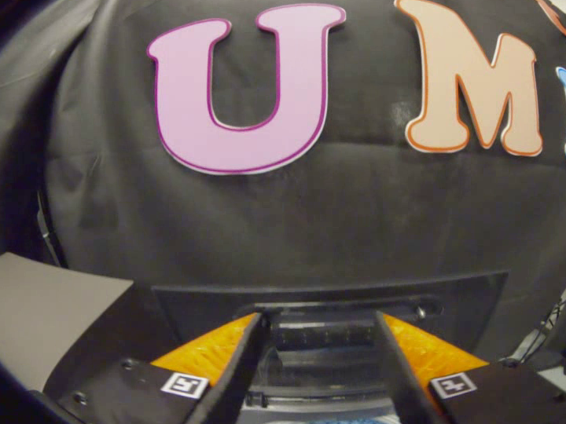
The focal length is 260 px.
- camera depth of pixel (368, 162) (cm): 32.8
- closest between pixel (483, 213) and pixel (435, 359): pixel (435, 359)
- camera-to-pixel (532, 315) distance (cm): 42.3
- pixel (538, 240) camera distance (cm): 34.5
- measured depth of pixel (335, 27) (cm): 25.1
